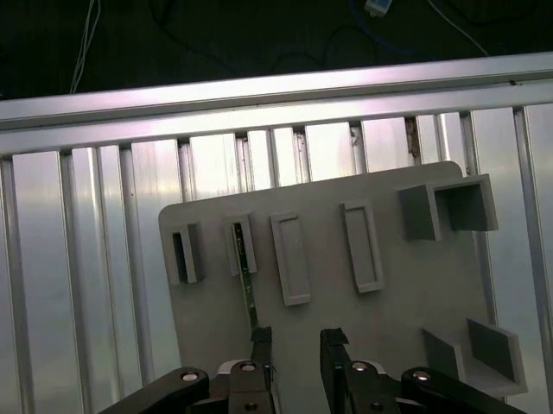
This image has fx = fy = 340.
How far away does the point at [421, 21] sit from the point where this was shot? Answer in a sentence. The point at [421, 21] sits 1111 mm from the camera.
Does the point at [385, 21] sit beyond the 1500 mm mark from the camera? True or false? false
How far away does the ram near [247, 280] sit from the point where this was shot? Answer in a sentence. By my estimate, the ram near [247, 280] is 212 mm from the camera.
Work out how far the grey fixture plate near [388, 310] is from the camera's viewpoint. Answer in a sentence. The distance from the camera to the grey fixture plate near [388, 310] comes out to 228 mm.
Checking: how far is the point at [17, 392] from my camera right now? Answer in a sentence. Seen from the camera, the point at [17, 392] lies at a depth of 221 mm.
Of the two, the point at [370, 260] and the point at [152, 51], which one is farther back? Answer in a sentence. Of the point at [370, 260] and the point at [152, 51], the one with the larger depth is the point at [152, 51].
